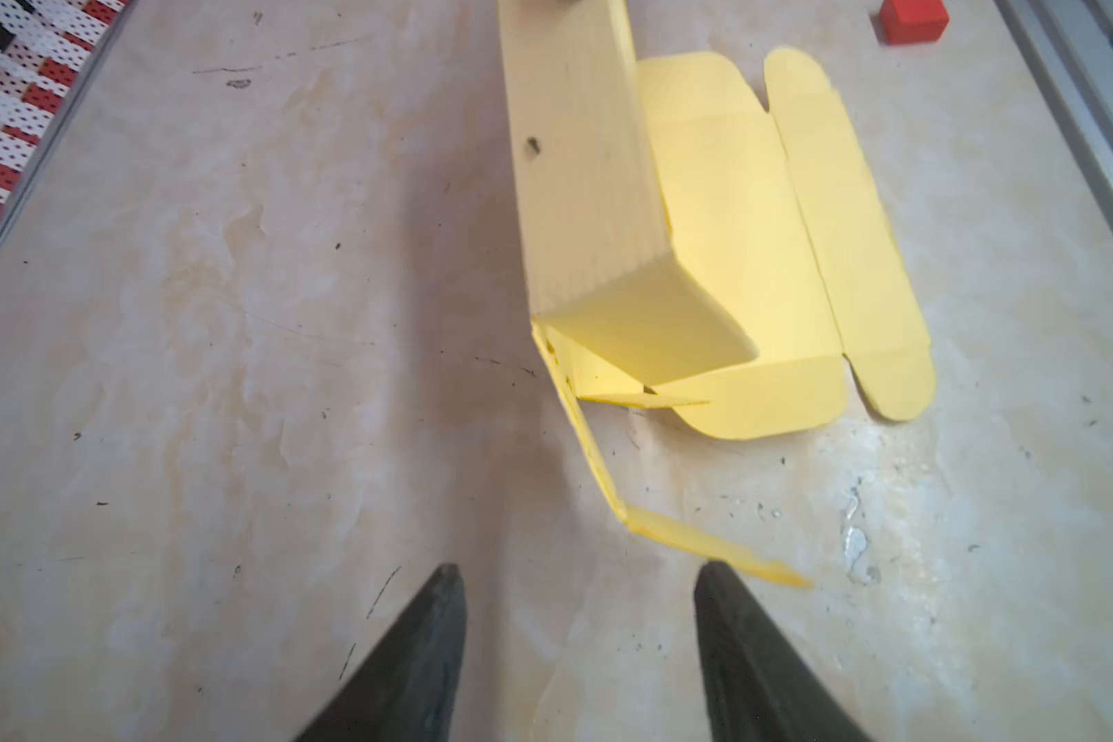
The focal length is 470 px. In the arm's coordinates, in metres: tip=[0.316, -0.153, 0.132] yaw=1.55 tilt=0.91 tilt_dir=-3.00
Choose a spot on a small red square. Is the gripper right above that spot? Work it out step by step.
Small red square: at (913, 15)
Going straight down, the gripper lands at: (635, 568)
Offset right in the image ≈ 0.191 m
Offset up in the image ≈ 0.291 m
Image right, in the arm's axes = (cos(yaw), sin(yaw)) = (cos(1.55), sin(1.55)) = (0.021, 1.000)
Image up, in the arm's axes = (-sin(yaw), cos(yaw)) = (-1.000, 0.021)
Move = offset right × image right + offset up × image up = 0.191 × (0.021, 1.000) + 0.291 × (-1.000, 0.021) = (-0.287, 0.197) m
Goal = tip + move = (0.316, -0.153) + (-0.287, 0.197) = (0.029, 0.044) m
Distance to move = √((-0.287)² + 0.197²) = 0.348 m
Lined up (within 0.02 m)? 0.348 ≥ 0.02, so no
